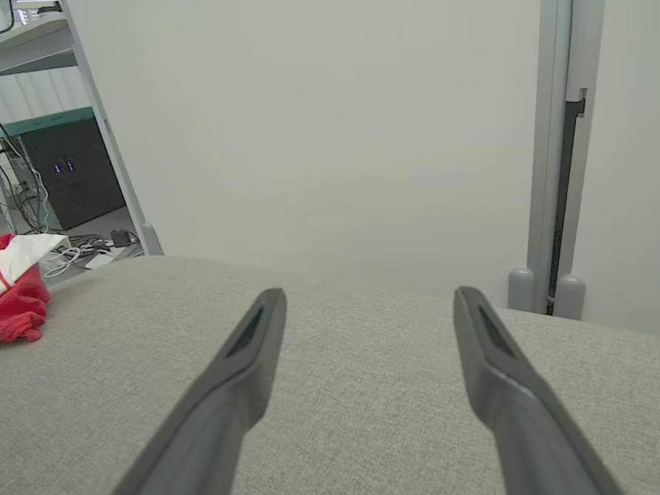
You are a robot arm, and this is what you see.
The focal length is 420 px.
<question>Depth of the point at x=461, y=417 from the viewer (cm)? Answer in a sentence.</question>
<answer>Measured from the camera, the point at x=461, y=417 is 23.4 cm away.</answer>
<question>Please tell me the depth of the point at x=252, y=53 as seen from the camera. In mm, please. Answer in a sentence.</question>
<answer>Seen from the camera, the point at x=252, y=53 lies at a depth of 757 mm.</answer>
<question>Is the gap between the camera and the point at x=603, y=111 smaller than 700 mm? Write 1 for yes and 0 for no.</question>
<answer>1</answer>
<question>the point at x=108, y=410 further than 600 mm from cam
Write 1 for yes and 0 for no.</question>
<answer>0</answer>
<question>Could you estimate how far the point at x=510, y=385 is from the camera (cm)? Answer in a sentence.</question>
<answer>The depth of the point at x=510, y=385 is 7.6 cm.</answer>
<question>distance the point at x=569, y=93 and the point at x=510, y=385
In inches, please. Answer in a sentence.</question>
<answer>From the point at x=569, y=93 to the point at x=510, y=385 it is 22.3 in.</answer>
